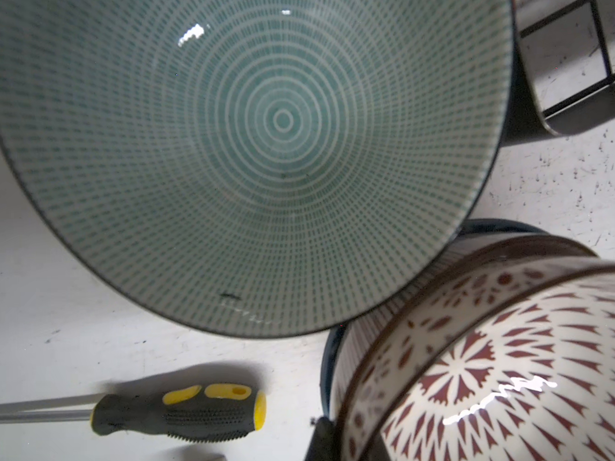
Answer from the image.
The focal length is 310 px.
Must the end effector translate rightward to align with the teal bowl at x=239, y=150? Answer: no
Check the distance from my fingertips to the tilted red-patterned bowl at x=527, y=389. Answer: 8.9cm
After a 8.6cm push forward along its pointing axis, is the end effector still shy of the teal bowl at x=239, y=150? Answer: no
